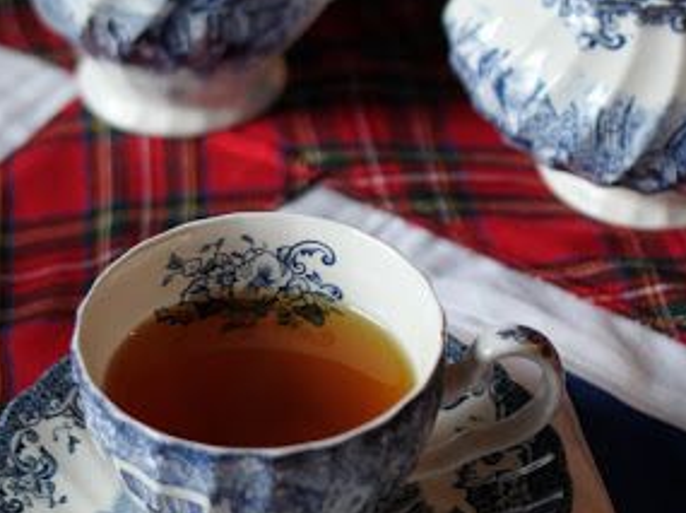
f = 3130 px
[request] In this picture, how far from the camera is the teacup at pixel [270, 304]?
[reply] About 29.4 inches.
